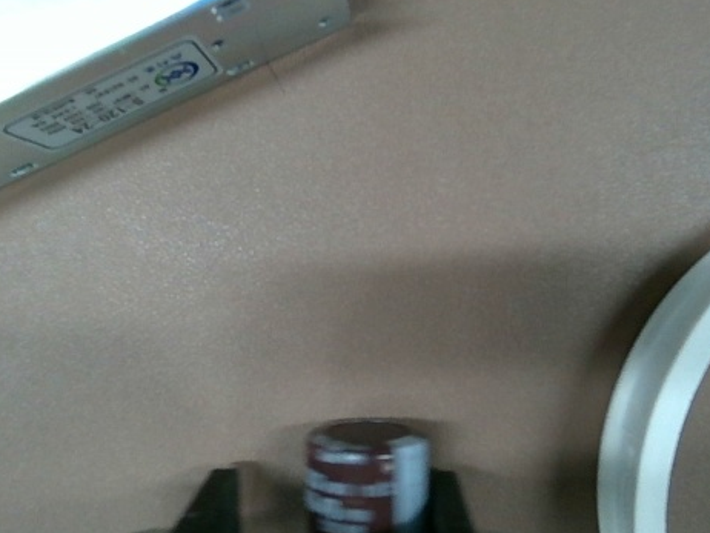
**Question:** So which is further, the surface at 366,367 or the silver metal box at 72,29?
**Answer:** The surface at 366,367.

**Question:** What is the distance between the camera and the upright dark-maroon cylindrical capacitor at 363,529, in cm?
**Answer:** Around 13.4 cm.

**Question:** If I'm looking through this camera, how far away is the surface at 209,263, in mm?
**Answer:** Around 160 mm.

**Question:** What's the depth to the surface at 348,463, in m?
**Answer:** Around 0.134 m.

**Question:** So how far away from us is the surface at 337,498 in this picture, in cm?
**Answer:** Around 13.5 cm.

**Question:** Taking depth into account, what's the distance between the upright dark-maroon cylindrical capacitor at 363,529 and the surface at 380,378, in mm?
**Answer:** Around 38 mm.

